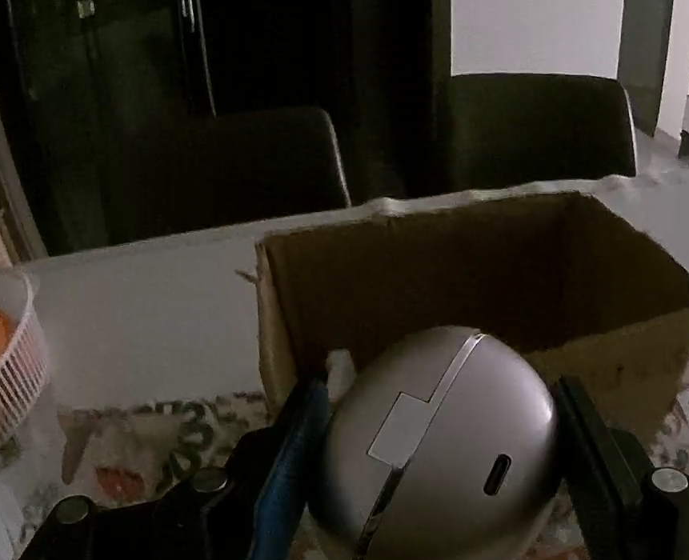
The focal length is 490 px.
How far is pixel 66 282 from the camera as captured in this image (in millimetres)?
577

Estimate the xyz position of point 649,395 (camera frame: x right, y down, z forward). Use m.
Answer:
(0.169, 0.068, 0.234)

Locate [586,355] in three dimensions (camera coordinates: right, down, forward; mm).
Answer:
(108, 35, 201)

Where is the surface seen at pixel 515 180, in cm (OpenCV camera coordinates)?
(29.2, -17.2, 79.8)

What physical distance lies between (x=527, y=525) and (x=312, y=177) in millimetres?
624

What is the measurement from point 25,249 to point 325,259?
1637 millimetres

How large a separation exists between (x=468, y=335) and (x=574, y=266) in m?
0.283

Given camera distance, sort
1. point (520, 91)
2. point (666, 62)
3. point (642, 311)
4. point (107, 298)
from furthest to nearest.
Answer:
point (666, 62) > point (520, 91) > point (107, 298) > point (642, 311)

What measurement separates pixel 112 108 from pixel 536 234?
1.480 m

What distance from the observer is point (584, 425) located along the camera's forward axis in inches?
3.48

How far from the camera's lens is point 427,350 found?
102 millimetres

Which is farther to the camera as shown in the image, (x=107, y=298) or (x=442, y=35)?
(x=442, y=35)

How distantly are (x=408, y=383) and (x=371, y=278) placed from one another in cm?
23.6

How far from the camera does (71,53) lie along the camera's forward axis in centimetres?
126.4

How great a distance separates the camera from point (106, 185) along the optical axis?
2.205 feet

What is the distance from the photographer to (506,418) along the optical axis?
3.54 inches

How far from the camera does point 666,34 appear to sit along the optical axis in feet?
7.275

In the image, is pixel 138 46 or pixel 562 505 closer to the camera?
pixel 562 505

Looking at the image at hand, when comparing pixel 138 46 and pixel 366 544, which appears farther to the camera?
pixel 138 46

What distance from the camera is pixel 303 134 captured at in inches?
26.15

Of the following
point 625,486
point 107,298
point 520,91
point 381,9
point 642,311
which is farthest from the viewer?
point 381,9

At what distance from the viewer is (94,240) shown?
65.23 inches

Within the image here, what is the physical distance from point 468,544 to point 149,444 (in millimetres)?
304
